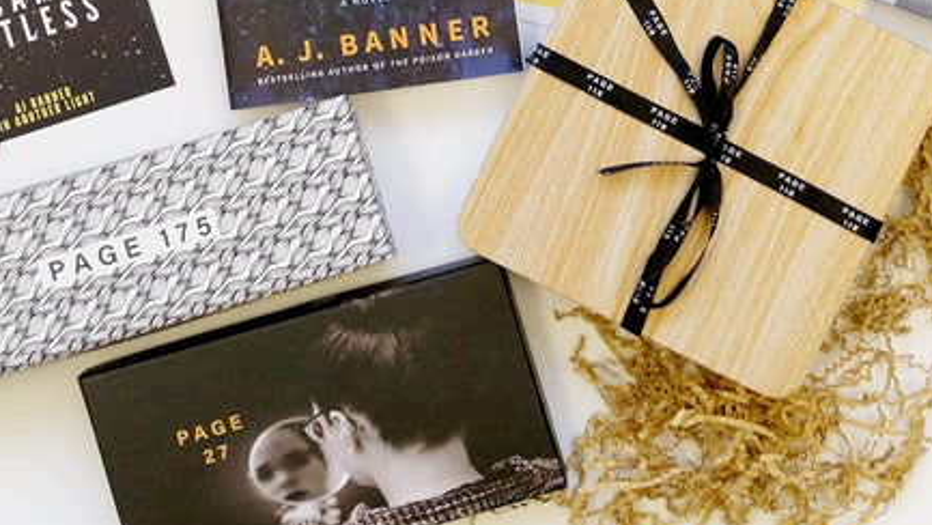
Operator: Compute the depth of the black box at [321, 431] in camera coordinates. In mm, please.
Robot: 969
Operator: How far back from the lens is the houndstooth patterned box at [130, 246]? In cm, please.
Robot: 96.6
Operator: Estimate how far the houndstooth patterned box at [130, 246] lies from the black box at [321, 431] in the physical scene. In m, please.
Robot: 0.123
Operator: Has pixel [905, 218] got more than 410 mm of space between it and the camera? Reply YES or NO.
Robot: YES
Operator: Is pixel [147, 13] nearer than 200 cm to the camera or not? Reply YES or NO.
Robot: YES
